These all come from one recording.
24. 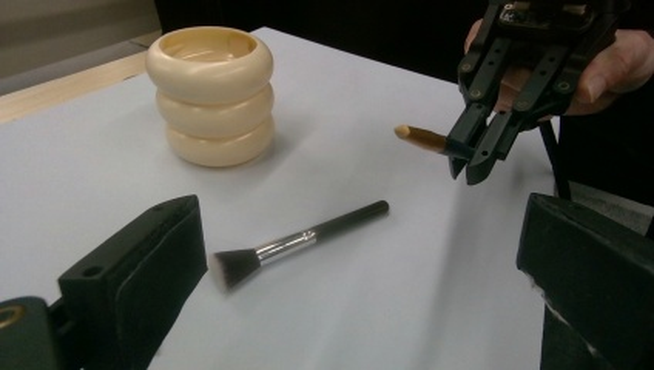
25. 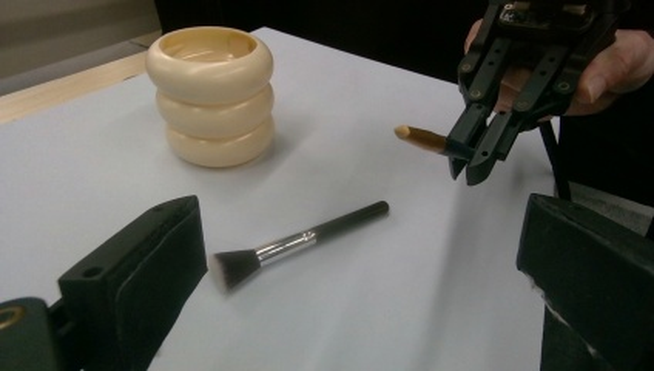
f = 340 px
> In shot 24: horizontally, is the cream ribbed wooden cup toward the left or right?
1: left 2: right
1
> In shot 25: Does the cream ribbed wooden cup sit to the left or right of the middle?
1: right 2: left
2
